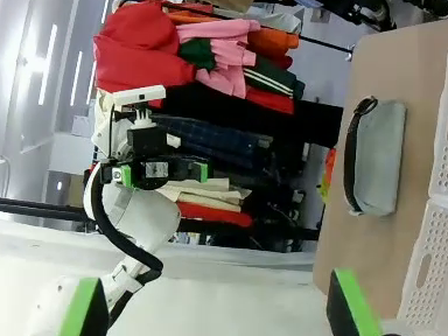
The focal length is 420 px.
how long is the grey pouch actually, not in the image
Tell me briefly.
Physically, the grey pouch is about 20.6 cm in length.

